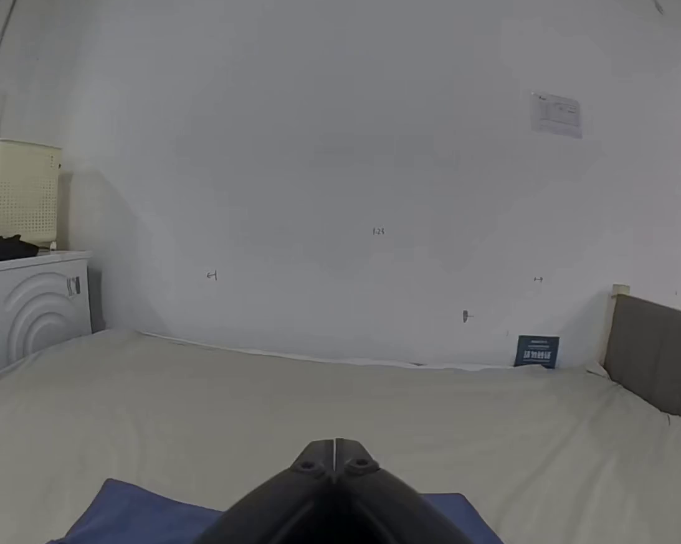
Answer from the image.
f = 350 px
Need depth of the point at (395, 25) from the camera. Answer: 118.2cm
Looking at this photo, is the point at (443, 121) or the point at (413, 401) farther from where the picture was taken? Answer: the point at (443, 121)
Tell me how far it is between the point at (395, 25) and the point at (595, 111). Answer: 87.2cm
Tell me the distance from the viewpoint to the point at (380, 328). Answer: 128.7cm
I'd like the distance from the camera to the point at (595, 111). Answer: 109.9cm
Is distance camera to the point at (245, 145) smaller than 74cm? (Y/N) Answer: N
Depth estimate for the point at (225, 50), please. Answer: 128.4cm
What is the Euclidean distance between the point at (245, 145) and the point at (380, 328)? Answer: 87.8cm
